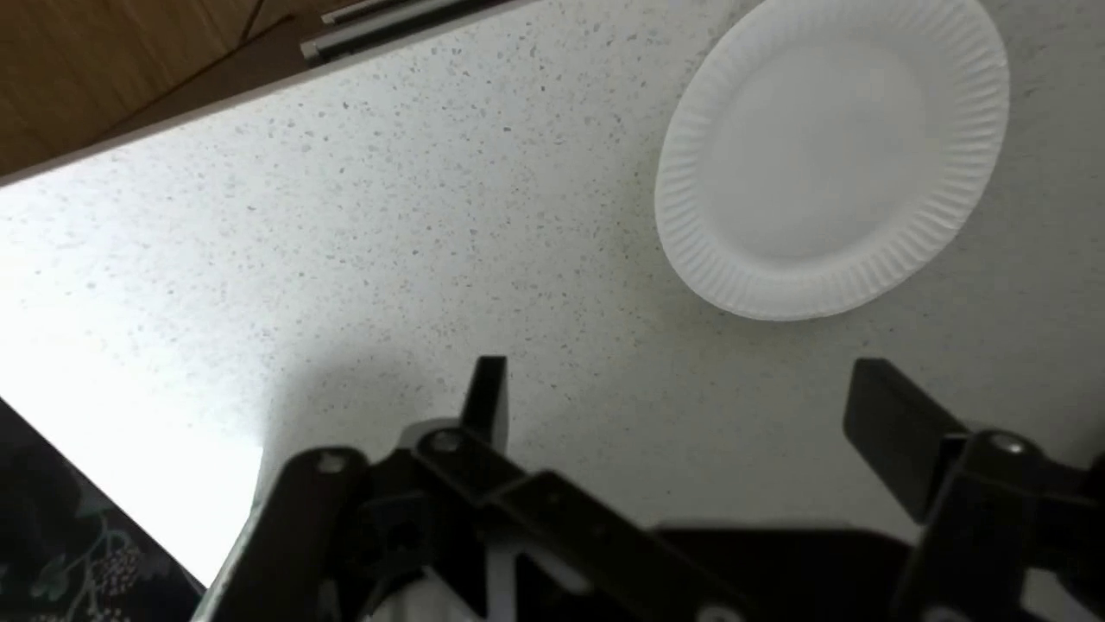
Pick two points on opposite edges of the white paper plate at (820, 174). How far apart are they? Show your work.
Real size ≈ 22.4 cm
Edges: (659, 160), (996, 160)
Apparent size = 996 − 659 = 337 px
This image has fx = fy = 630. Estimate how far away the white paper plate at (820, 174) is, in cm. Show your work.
Distance from the camera = focal length × real size ÷ apparent size = 630 × 22.4 ÷ 337 = 41.9 cm
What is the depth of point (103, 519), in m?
0.826
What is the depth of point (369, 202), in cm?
38.0
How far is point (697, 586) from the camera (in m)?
0.074
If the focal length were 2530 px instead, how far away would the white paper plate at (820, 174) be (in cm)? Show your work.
Distance from the camera = focal length × real size ÷ apparent size = 2530 × 22.4 ÷ 337 = 168.2 cm
